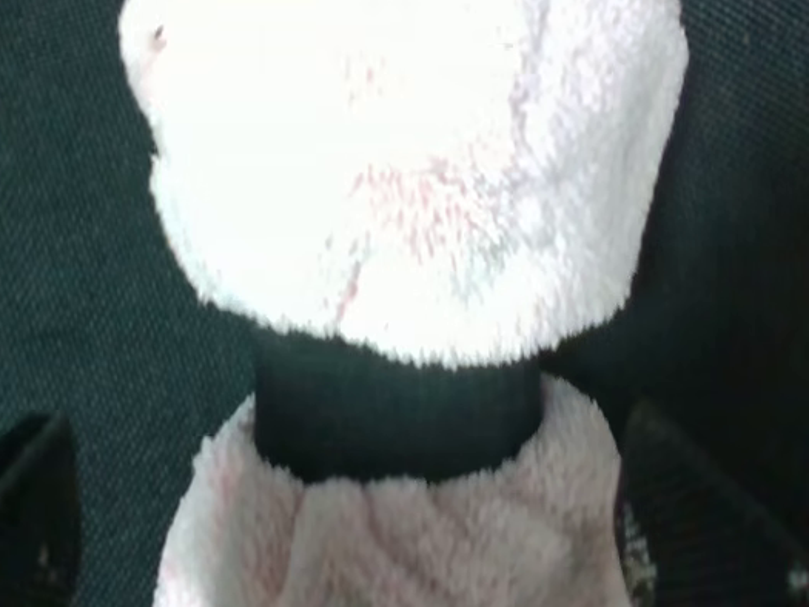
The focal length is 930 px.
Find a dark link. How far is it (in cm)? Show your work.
Location: (396, 413)
Endpoints: (256, 402), (532, 432)
Apparent size = √((532 − 256)² + (432 − 402)²) = 278 px
True size ≈ 4.8 cm
Distance = focal length × true size / apparent size = 930 × 4.8 / 278 = 16.1 cm
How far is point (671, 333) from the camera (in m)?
0.211
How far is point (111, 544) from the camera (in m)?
0.219
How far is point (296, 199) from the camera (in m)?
0.141
